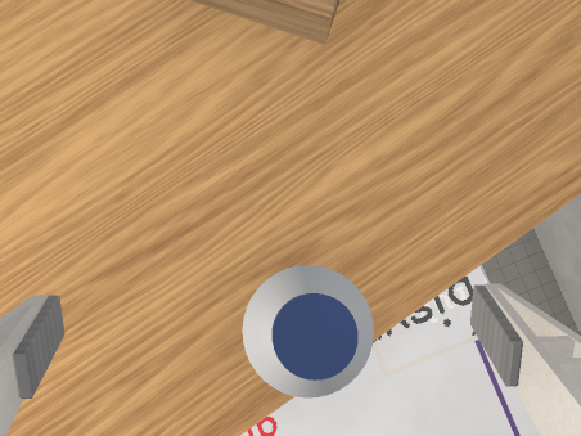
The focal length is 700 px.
The range offset of the surface at (283, 108) beyond the bottle seen at (307, 331) is 13 centimeters.
The actual distance between the surface at (252, 290) and the bottle seen at (307, 331) is close to 12 centimeters.
From where the picture was taken, the surface at (160, 390) is about 36 centimeters away.
